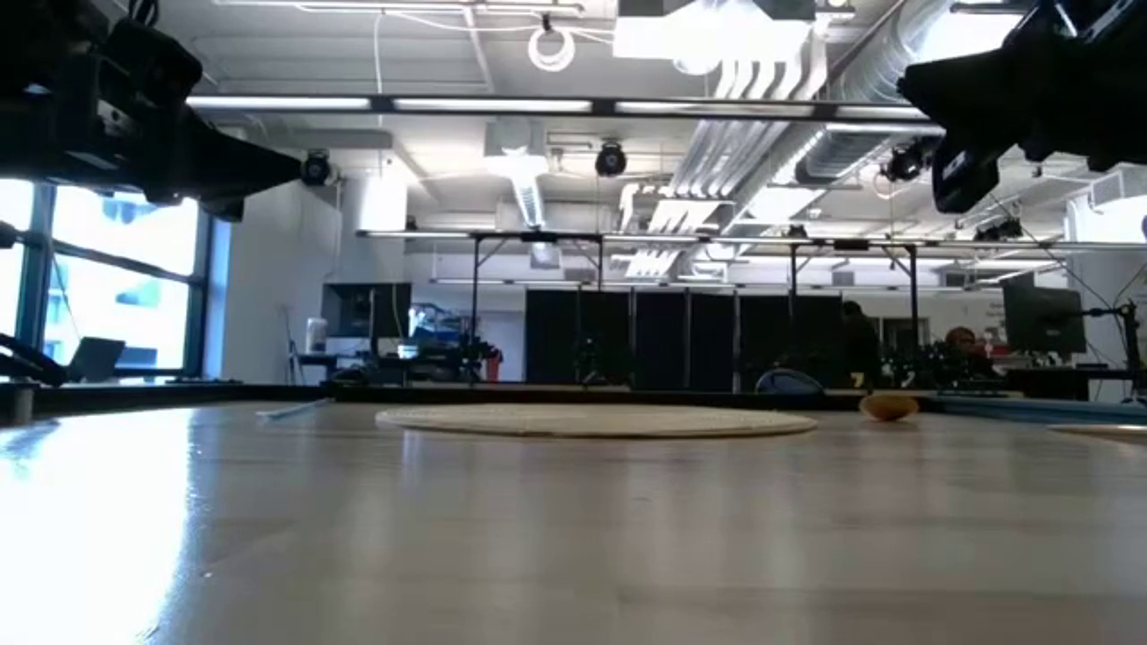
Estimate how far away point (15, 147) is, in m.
0.37
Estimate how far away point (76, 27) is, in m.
0.40
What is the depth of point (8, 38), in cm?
37.4
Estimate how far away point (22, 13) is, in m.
0.38
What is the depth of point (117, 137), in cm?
35.2
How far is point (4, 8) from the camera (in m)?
0.38
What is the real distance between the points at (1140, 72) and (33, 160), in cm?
69.4
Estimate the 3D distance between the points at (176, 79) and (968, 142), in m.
0.55
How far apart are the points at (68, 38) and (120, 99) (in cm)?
7.5
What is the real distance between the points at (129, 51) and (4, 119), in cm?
8.6
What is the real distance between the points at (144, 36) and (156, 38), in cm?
0.7
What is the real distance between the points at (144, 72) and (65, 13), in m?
0.08
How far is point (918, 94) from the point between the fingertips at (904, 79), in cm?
1.3
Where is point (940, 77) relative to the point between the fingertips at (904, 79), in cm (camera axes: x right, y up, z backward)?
1.5, -0.4, 1.3
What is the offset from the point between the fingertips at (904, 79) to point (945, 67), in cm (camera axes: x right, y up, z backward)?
2.0, 0.3, 1.1
